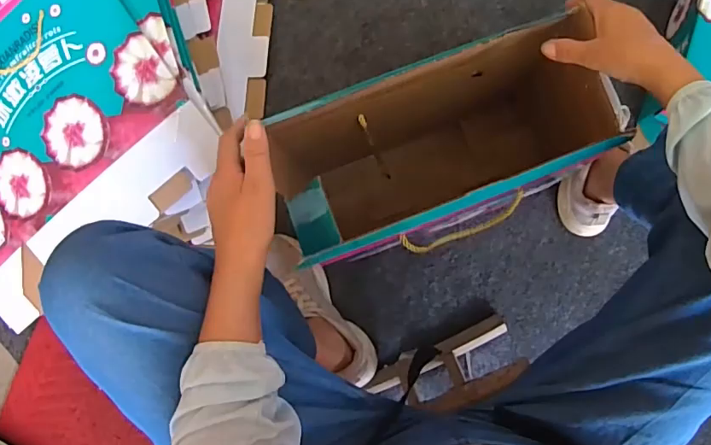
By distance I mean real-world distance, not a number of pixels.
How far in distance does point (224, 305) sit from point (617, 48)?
37.4 cm

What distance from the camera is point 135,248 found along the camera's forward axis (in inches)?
15.76

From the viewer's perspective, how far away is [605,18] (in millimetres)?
386

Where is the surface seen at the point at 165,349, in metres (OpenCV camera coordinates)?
(-0.146, 0.102, 0.382)

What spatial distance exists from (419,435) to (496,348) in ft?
1.094

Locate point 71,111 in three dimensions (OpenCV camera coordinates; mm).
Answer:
(-370, -130, 600)

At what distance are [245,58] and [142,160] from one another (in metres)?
0.252

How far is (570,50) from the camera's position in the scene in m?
0.414

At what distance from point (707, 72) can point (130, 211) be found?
2.671ft

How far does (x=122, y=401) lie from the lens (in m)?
0.388

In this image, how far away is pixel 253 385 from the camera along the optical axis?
36.4 cm

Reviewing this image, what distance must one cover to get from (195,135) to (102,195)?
150mm

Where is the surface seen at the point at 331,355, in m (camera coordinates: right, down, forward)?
(-0.030, 0.166, 0.641)

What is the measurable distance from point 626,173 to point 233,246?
451mm

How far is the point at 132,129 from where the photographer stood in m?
0.622

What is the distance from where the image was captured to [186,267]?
16.72 inches

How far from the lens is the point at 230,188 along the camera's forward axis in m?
0.420

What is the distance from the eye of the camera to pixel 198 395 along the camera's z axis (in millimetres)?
362
